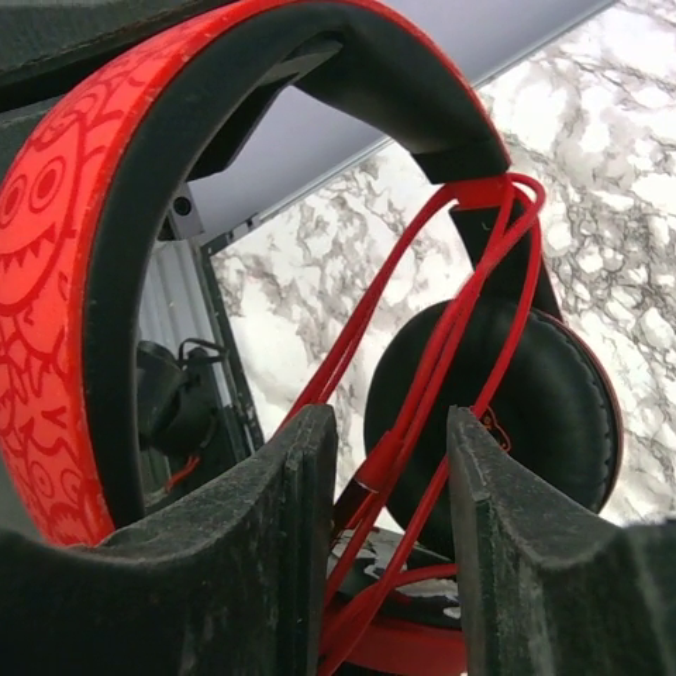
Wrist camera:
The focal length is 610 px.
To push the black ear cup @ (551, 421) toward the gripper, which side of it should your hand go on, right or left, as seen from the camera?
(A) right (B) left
A

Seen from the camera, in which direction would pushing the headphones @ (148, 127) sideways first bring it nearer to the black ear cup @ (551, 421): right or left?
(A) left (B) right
B

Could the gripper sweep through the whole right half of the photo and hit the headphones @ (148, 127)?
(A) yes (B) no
B

